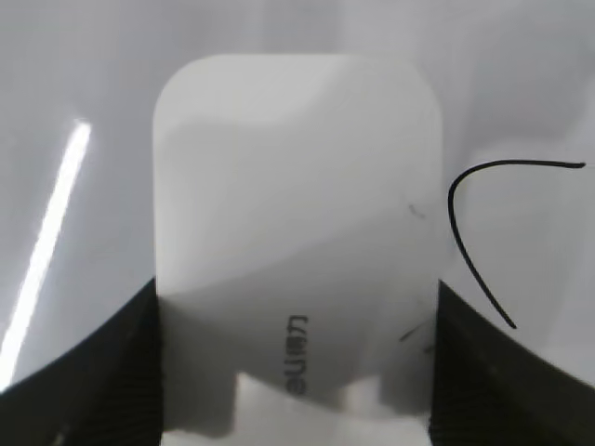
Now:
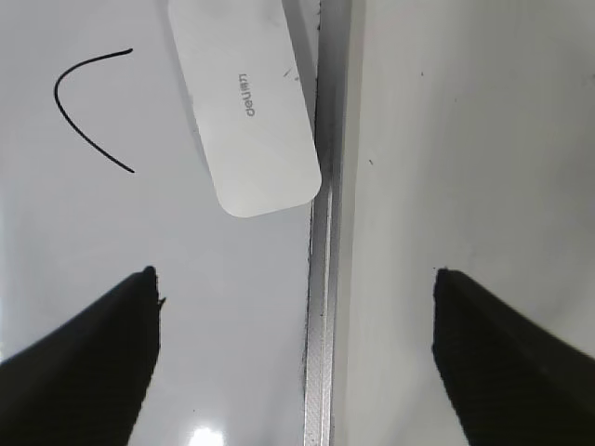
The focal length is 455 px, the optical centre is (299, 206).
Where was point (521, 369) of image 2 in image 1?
on the gripper
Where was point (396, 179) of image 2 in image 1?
out of view
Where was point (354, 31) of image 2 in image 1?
out of view
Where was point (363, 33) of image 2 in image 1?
out of view
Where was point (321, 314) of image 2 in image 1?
out of view
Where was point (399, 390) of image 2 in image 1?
out of view
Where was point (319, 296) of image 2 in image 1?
out of view
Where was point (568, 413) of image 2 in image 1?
on the gripper
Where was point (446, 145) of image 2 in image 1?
out of view
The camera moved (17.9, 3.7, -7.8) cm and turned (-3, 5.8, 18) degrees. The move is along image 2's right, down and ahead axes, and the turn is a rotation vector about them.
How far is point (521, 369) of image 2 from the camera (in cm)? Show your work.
Same point in image 1: it moves with the camera, so can't triangulate
Estimated depth ≈ 7.8 cm
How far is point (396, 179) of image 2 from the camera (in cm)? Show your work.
Same point in image 1: out of view, so can't triangulate
Estimated depth ≈ 30.9 cm
